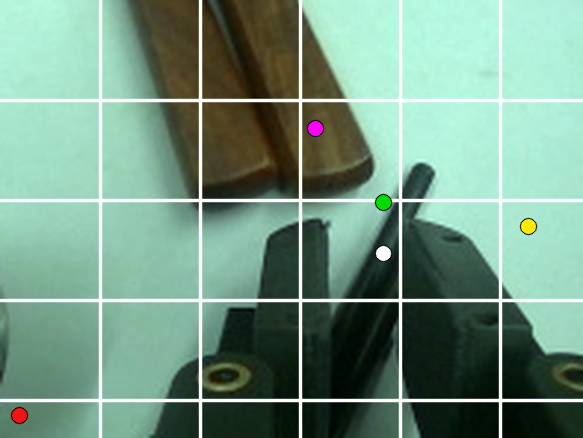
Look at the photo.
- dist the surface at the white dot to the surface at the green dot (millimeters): 12
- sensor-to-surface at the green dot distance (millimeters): 122
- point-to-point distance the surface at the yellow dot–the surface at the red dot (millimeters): 96
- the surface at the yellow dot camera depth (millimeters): 122
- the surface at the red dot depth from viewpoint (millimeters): 103
